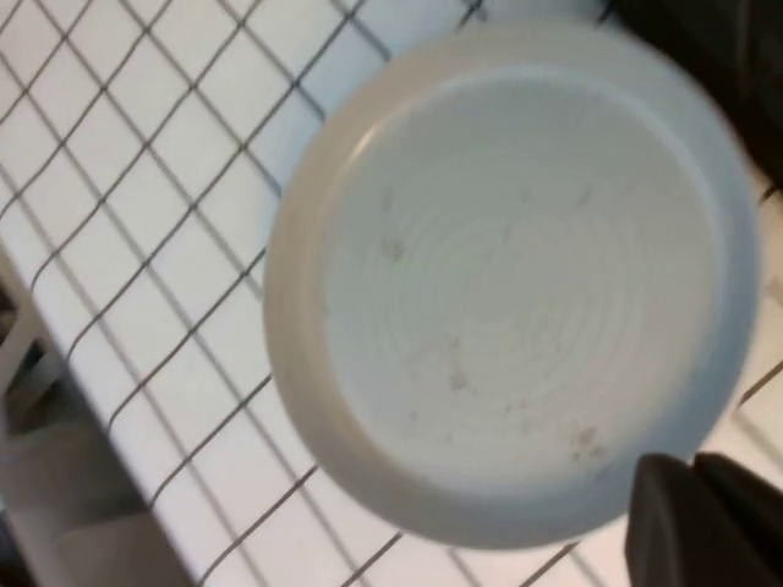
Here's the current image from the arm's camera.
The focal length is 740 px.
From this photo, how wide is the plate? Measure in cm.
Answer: 21 centimetres
